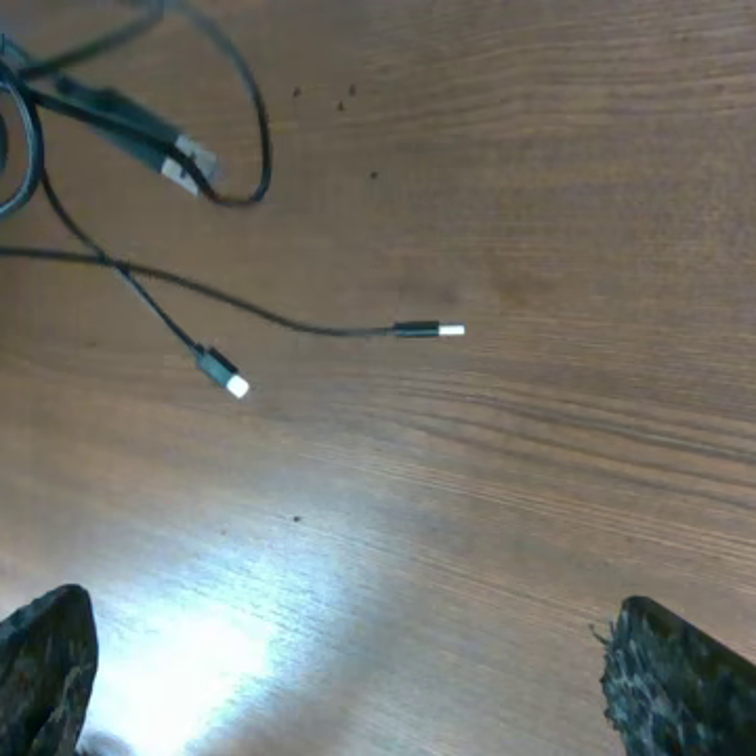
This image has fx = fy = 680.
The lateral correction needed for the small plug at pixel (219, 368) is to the left.
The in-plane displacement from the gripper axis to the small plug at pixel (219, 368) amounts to 9.9 cm to the left and 12.0 cm down.
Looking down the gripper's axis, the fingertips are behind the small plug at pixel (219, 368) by 36.0 cm.
